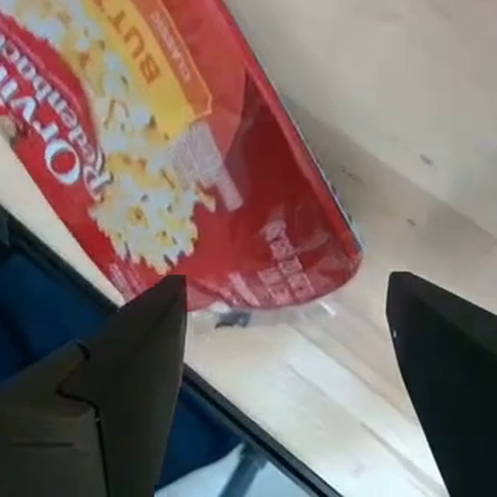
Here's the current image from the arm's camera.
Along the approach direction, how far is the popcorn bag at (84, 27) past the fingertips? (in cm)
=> 2.7 centimetres in the pointing direction.
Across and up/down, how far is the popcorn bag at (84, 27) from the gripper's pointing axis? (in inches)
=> Go 1.9 inches left and 2.2 inches up.
